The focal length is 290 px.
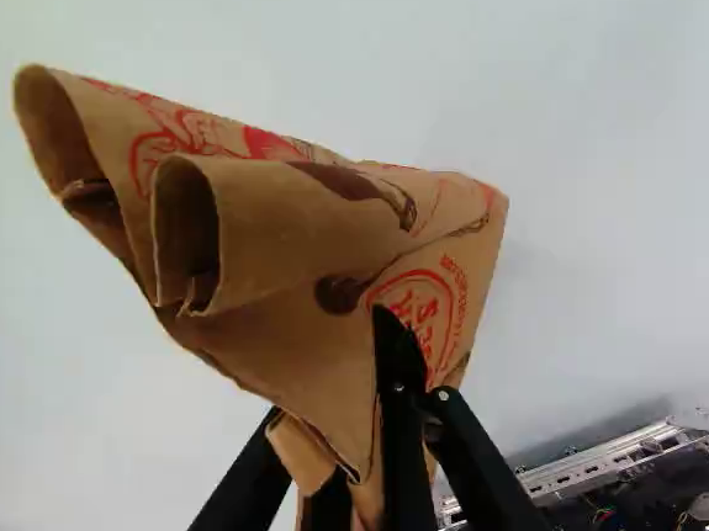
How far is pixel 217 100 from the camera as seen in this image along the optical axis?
0.646 meters

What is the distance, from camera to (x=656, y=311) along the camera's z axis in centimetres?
52.3

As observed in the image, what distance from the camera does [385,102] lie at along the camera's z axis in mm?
576

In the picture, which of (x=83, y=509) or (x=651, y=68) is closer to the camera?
(x=651, y=68)

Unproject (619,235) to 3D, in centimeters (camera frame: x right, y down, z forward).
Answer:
(49.4, -5.6, 51.9)

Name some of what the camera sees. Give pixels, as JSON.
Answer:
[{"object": "bag", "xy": [299, 239]}]

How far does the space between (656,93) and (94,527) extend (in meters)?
1.854

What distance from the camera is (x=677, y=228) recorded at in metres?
0.494

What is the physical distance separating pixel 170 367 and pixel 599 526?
96.5 centimetres

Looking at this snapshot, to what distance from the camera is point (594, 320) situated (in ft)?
1.809

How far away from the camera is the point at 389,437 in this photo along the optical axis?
0.107 metres

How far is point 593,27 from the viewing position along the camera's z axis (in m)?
0.478

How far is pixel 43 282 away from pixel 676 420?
4.790 ft

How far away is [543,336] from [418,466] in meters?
0.608

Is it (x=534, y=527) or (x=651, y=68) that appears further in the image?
(x=651, y=68)

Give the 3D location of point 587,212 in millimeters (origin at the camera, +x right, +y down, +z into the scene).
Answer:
(435, -100, 526)

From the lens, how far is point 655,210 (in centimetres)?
49.9

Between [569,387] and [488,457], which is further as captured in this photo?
[569,387]
